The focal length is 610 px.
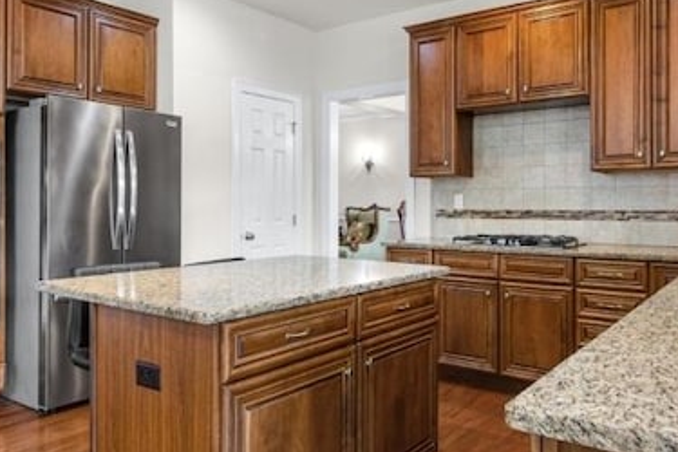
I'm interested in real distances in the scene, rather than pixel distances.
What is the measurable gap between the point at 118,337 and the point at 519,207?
3.16 m

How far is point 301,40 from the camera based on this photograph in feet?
17.4

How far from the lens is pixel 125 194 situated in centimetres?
367

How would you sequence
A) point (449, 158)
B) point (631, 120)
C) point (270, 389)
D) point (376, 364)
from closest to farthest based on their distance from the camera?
1. point (270, 389)
2. point (376, 364)
3. point (631, 120)
4. point (449, 158)

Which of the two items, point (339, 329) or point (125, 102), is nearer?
point (339, 329)

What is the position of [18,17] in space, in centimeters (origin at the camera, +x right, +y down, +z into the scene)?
(-182, -119, 349)

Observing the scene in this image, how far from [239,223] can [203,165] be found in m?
0.54

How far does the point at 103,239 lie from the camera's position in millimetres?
3597

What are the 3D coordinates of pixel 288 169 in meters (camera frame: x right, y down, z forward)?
(-0.43, -0.48, 5.17)

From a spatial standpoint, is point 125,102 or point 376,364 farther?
point 125,102

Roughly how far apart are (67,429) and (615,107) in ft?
11.7

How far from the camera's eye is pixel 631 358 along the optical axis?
1.05m

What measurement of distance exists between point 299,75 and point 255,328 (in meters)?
3.90

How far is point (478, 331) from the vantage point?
3.79 m

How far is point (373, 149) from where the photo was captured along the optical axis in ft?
33.6

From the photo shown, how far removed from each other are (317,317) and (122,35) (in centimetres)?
292

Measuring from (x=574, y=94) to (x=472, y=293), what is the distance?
138 cm

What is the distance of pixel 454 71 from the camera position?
13.7 ft

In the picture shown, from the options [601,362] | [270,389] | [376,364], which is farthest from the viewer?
[376,364]

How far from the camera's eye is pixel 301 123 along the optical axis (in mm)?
5311

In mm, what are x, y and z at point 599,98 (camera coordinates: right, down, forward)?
(1575, -770, 3659)

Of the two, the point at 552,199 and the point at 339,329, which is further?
the point at 552,199

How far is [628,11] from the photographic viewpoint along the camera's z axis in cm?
354
